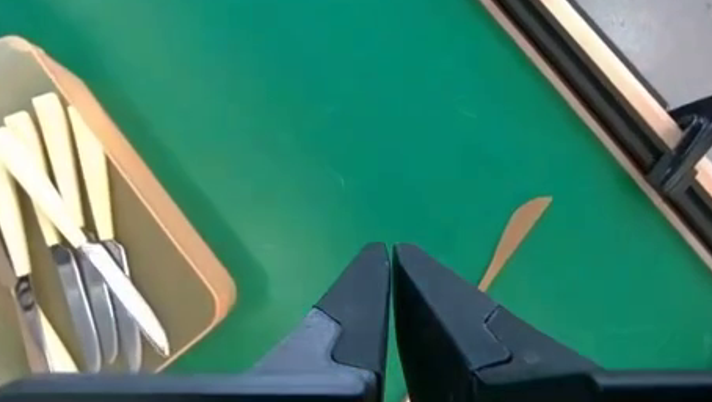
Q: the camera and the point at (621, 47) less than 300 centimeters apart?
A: Yep
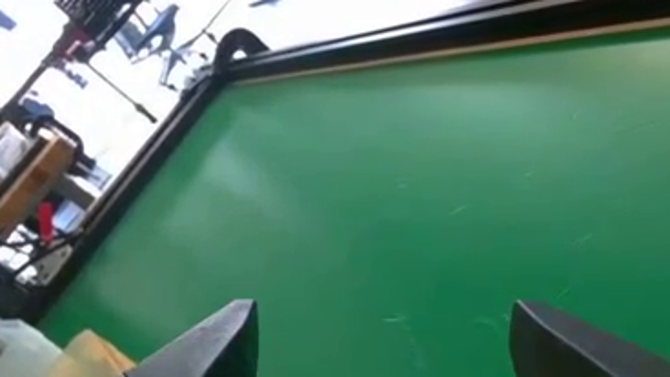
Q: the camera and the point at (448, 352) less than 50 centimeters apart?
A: Yep
